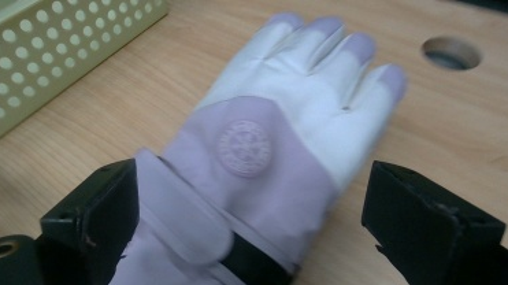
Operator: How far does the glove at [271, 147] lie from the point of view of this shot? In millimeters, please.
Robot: 156 millimeters
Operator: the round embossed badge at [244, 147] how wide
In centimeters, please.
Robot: 2.7 centimeters
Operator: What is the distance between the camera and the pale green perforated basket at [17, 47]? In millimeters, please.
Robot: 233 millimeters
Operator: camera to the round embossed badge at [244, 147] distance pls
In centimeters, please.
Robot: 15.5 centimeters
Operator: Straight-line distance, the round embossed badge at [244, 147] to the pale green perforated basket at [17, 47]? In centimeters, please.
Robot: 20.7 centimeters
